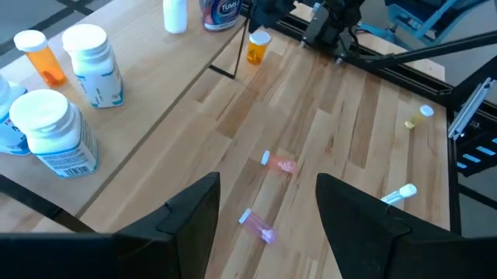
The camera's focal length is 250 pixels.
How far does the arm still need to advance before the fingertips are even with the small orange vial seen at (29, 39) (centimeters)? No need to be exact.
Approximately 18cm.
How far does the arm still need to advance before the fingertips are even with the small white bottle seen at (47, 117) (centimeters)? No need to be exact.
Approximately 10cm.
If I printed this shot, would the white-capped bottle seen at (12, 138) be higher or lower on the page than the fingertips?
Higher.
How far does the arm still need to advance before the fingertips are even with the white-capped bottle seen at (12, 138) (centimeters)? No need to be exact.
Approximately 13cm.
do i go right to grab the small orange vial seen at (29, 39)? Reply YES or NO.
NO.
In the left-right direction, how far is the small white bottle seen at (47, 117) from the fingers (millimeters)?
171mm to the left.
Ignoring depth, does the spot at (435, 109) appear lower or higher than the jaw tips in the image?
Higher.
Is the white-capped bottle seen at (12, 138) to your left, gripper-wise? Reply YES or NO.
YES.
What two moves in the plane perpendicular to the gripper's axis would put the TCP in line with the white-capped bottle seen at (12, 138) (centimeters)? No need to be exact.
24cm to the left, 2cm down.
